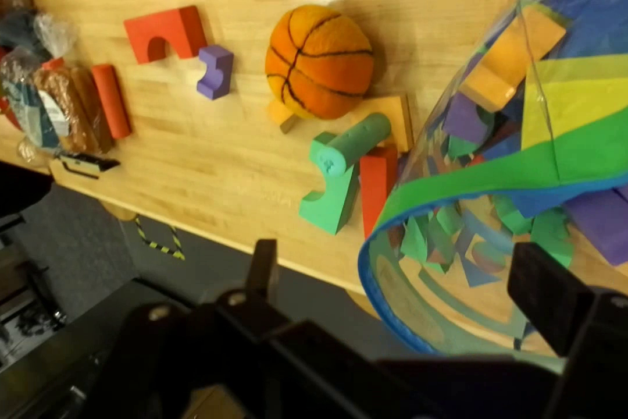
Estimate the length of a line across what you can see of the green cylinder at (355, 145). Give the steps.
Real size ≈ 3.4 cm
Edges: (344, 132), (363, 155)
Size in pixels = √((363 - 344)² + (155 - 132)²) = 30 px
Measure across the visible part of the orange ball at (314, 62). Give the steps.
Real size ≈ 12.7 cm
Edges: (268, 50), (371, 77)
Size in pixels = √((371 - 268)² + (77 - 50)²) = 106 px
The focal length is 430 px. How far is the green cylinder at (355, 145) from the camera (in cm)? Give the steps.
Distance = focal length × real size / size in pixels = 430 × 3.4 / 30 = 48.7 cm
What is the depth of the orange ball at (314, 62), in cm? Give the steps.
Distance = focal length × real size / size in pixels = 430 × 12.7 / 106 = 51.5 cm
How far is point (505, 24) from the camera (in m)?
0.36
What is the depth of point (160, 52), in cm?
75.6
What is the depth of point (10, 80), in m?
1.02
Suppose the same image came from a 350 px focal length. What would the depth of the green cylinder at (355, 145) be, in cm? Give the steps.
Distance = focal length × real size / size in pixels = 350 × 3.4 / 30 = 39.7 cm
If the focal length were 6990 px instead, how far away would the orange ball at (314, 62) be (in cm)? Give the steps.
Distance = focal length × real size / size in pixels = 6990 × 12.7 / 106 = 837.5 cm
